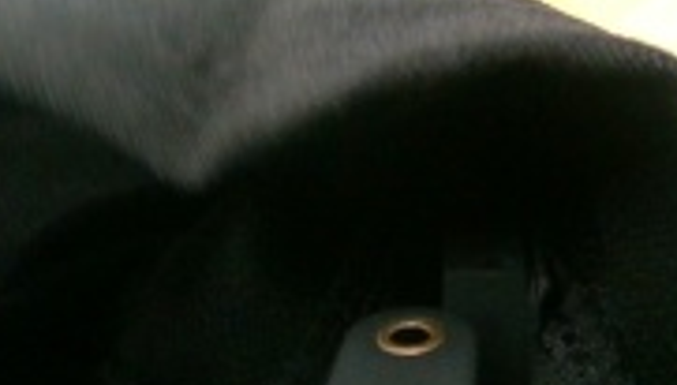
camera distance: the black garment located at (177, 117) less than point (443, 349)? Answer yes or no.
No.
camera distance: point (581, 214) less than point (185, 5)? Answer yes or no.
Yes.
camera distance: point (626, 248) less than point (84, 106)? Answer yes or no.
Yes.
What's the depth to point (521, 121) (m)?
0.096 m.
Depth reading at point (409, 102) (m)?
0.099 m.
